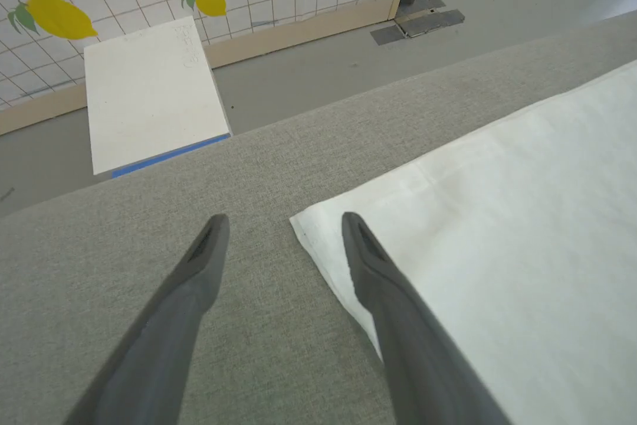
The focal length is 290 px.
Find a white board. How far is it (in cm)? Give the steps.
Location: (154, 89)
Endpoints: (88, 116), (212, 74)
Apparent size = √((212 - 88)² + (116 - 74)²) = 131 px
Physical size ≈ 22.7 cm
Depth = focal length × physical size / apparent size = 290 × 22.7 / 131 = 50.3 cm
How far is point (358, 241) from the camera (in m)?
0.094
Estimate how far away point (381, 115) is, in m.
0.203
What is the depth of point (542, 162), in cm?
17.1
